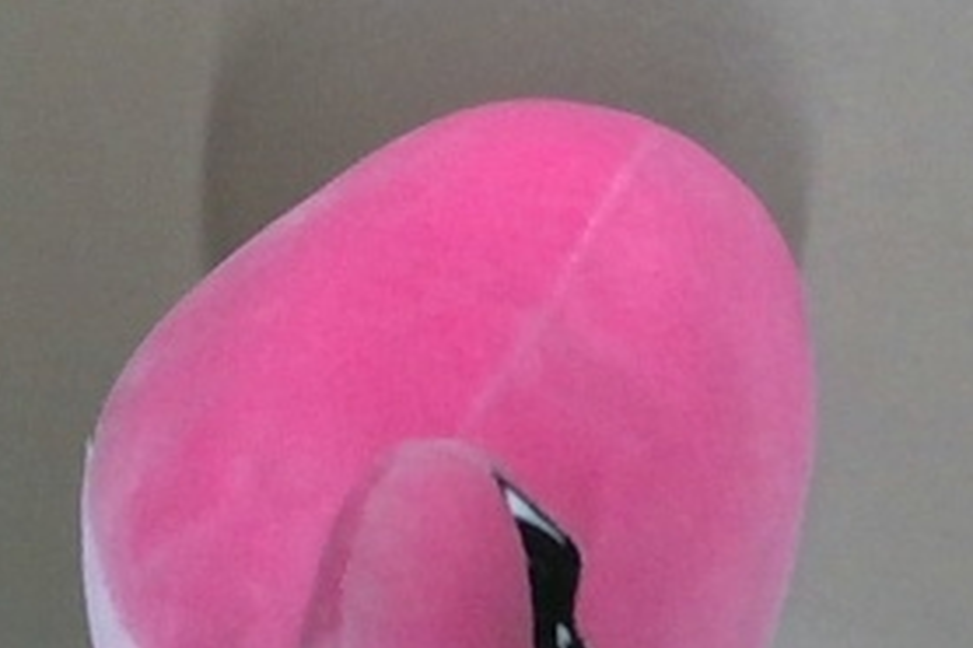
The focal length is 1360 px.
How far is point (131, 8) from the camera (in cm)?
32.1
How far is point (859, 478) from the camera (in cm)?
33.6
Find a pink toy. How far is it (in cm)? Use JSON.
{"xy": [442, 492], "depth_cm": 16.6}
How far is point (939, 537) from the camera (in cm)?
33.8
